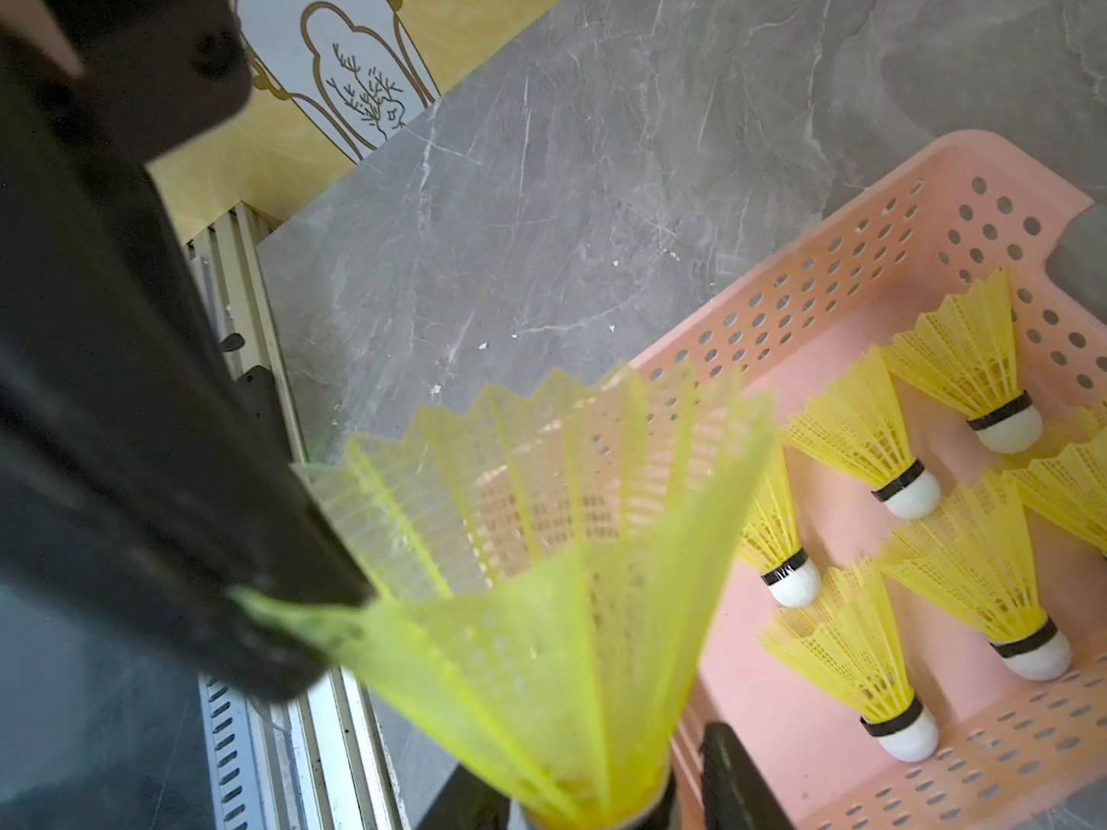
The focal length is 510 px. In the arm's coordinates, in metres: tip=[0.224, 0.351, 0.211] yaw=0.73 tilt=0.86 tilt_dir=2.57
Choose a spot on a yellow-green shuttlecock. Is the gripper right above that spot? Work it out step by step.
Yellow-green shuttlecock: at (960, 555)
Going straight down, the gripper lands at: (710, 697)
Error right in the picture: about 0.114 m
Error up in the picture: about 0.057 m
Picture right, in the arm's axes = (cos(yaw), sin(yaw)) = (cos(0.73), sin(0.73)) = (0.745, 0.667)
Picture up, in the arm's axes = (-sin(yaw), cos(yaw)) = (-0.667, 0.745)
Move = error right * picture right + error up * picture up = 0.114 * (0.745, 0.667) + 0.057 * (-0.667, 0.745) = (0.047, 0.119) m
New position = tip + move = (0.224, 0.351) + (0.047, 0.119) = (0.271, 0.470) m
Distance to move = sqrt(0.047^2 + 0.119^2) = 0.128 m
Lined up (within 0.02 m)? 0.128 >= 0.02, so no
